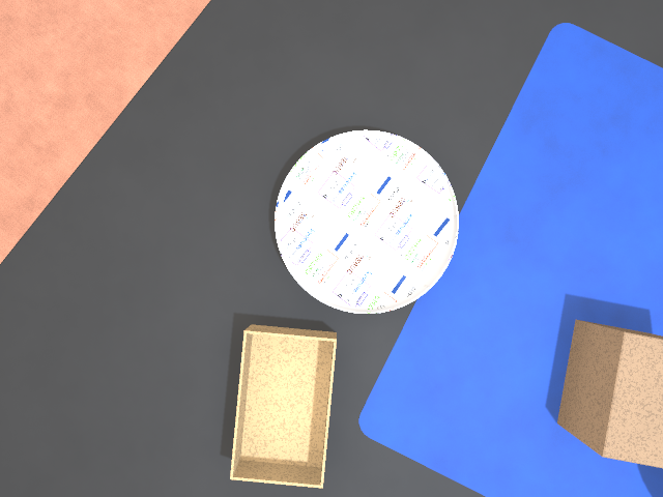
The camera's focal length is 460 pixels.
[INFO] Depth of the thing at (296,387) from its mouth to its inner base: 3.1 centimetres
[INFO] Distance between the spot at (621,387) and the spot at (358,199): 24.4 centimetres
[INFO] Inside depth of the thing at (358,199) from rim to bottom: 1.5 centimetres
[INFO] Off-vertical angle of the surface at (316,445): 90 degrees
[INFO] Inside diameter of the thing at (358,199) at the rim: 15.1 centimetres
